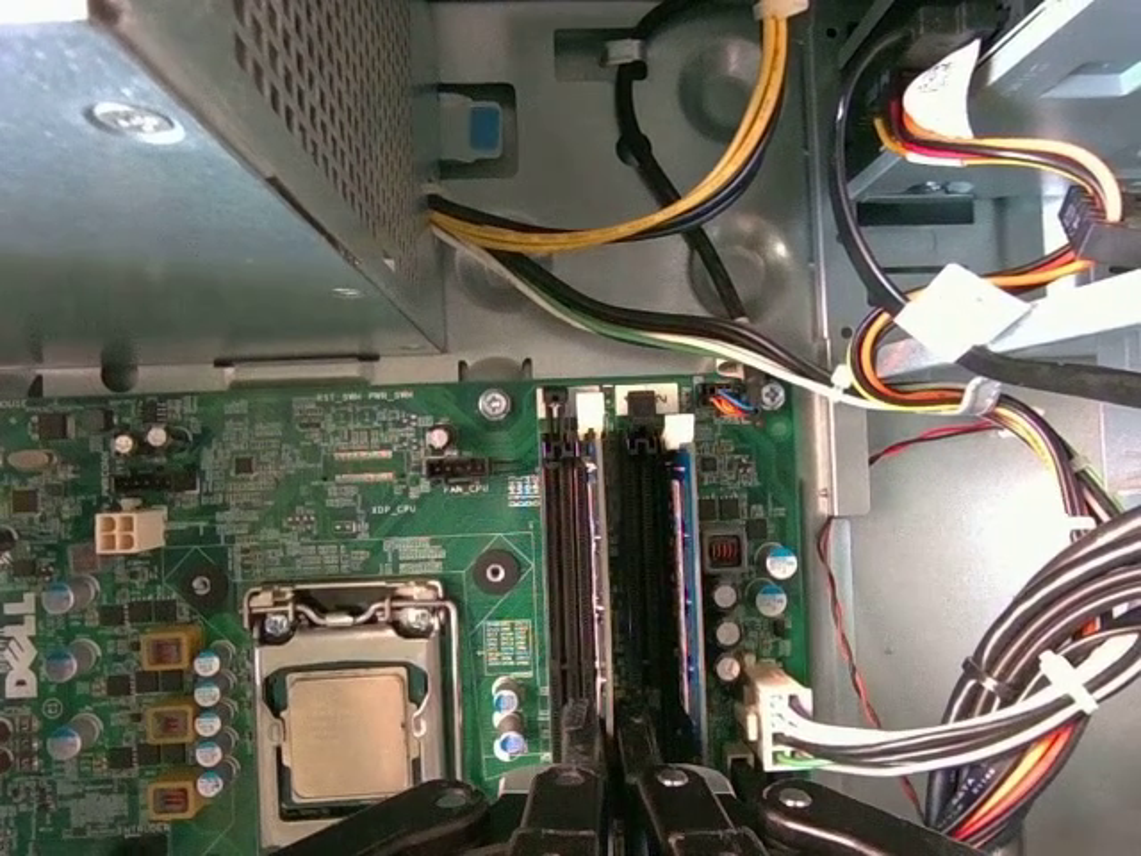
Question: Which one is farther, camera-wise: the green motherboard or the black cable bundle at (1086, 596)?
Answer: The green motherboard

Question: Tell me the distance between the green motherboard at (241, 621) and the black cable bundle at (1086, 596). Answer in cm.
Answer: Around 18.9 centimeters

